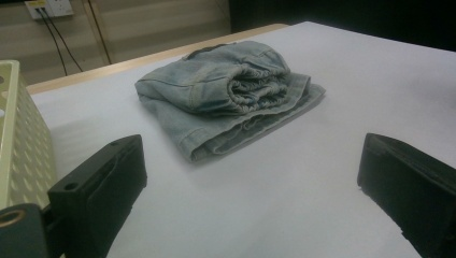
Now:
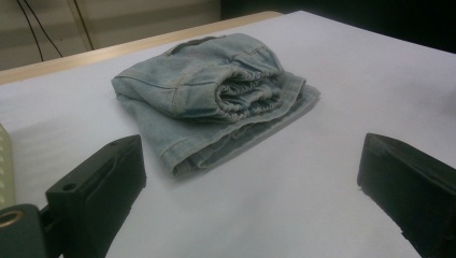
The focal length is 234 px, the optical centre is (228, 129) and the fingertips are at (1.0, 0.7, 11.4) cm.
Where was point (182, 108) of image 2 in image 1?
[198, 102]
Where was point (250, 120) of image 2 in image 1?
[259, 112]
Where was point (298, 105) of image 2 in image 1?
[304, 101]
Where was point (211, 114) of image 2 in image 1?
[224, 105]
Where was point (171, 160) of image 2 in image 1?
[189, 145]
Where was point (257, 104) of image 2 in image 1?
[266, 99]
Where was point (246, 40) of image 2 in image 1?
[255, 45]
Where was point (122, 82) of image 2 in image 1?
[144, 84]
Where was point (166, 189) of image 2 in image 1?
[184, 172]
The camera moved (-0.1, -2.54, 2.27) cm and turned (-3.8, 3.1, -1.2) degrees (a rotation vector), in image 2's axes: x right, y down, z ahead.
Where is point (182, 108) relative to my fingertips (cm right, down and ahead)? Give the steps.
Match in image 1: (198, 102)
Lens distortion: small
With the camera's turn undone = (198, 102) rotated by (3.8, -3.1, 1.2) degrees = (185, 85)
Shift in y = 85 - 108 = -23 px
Pixels from centre = 85 - 129 = -44 px
Depth = (focal length * move down - pixels from centre * move ahead) / shift = (234 * (-2.54) - (-44) * 2.27) / (-23) = (-594.36 - (-99.88)) / (-23) = -494.48 / (-23) = 21.5 cm
Right of the camera = (x - centre x) * depth / focal length = (182 - 228) * 21.5 / 234 = -4.2 cm
Down from the camera = (y - centre y) * depth / focal length = (108 - 129) * 21.5 / 234 = -1.9 cm
Offset = (right, down, depth) - fingertips = (-4.2, -1.9, 21.5) - (1.0, 0.7, 11.4) = (-5.2, -2.6, 10.1) cm
Would closing now pinch that exact spot? no
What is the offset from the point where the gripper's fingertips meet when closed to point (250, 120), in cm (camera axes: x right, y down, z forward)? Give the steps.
Match in image 1: (259, 112)
Lens distortion: small
With the camera's turn undone = (259, 112) rotated by (3.8, -3.1, 1.2) degrees = (247, 97)
Shift in y = 97 - 120 = -23 px
Pixels from centre = 97 - 129 = -32 px
Depth = (focal length * move down - pixels from centre * move ahead) / shift = (234 * (-2.54) - (-32) * 2.27) / (-23) = (-594.36 - (-72.64)) / (-23) = -521.72 / (-23) = 22.7 cm
Right of the camera = (x - centre x) * depth / focal length = (250 - 228) * 22.7 / 234 = 2.1 cm
Down from the camera = (y - centre y) * depth / focal length = (120 - 129) * 22.7 / 234 = -0.9 cm
Offset = (right, down, depth) - fingertips = (2.1, -0.9, 22.7) - (1.0, 0.7, 11.4) = (1.1, -1.6, 11.3) cm
Would closing now pinch that exact spot? no
